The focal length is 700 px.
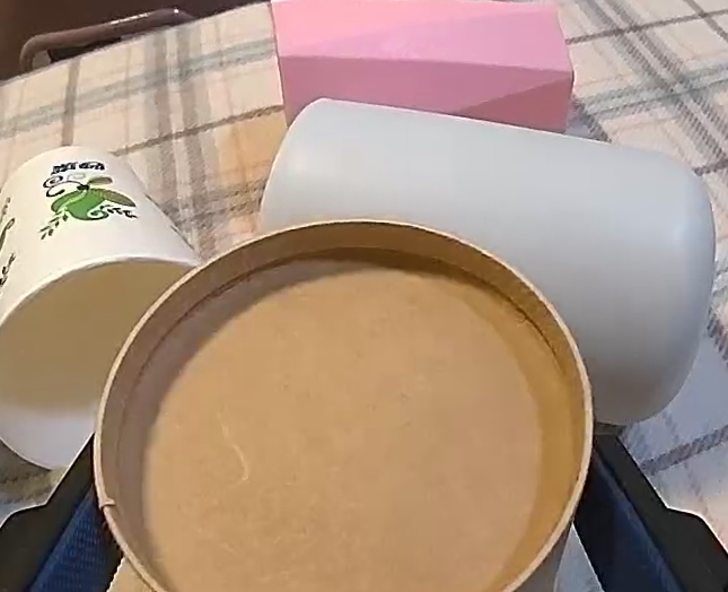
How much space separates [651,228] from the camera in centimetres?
13.6

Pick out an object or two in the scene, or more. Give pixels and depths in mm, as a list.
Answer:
- brown cup [348,461]: 99 mm

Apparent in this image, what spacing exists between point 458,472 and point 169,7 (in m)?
0.590

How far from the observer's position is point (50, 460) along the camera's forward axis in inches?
6.62

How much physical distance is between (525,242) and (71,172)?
0.414 ft

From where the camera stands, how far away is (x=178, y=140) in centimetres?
27.0

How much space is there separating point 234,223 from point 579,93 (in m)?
0.147

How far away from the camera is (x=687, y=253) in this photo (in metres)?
0.134

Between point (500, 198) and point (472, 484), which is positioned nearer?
point (472, 484)

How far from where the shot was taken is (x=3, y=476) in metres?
0.188

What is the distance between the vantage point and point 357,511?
94mm

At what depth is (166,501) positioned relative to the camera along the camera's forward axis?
0.316 ft

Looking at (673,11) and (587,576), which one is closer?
(587,576)

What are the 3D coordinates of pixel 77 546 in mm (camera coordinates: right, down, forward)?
(-39, 35, 85)

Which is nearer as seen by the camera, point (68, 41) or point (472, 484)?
point (472, 484)

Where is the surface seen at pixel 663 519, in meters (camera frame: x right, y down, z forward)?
(0.041, 0.031, 0.087)

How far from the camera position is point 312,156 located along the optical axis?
6.10 inches
